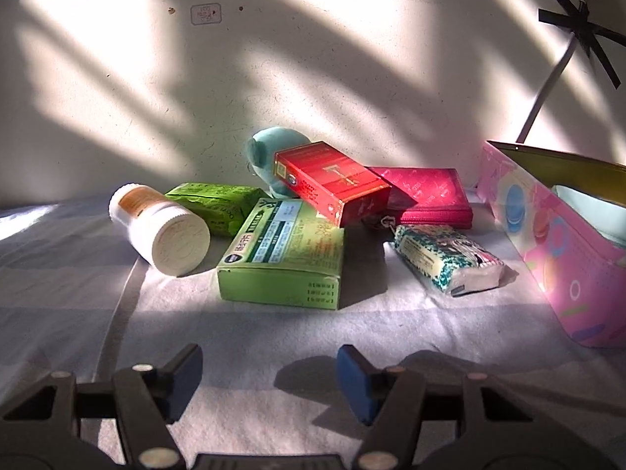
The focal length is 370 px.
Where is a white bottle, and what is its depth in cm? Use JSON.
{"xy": [161, 229], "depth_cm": 25.4}
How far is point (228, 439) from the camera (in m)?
0.159
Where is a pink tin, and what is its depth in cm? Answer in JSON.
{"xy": [575, 248], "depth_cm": 18.3}
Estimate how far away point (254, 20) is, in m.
0.342
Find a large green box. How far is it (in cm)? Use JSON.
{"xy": [285, 254], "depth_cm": 24.2}
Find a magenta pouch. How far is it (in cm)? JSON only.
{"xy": [426, 195], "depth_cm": 30.9}
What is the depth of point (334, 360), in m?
0.197
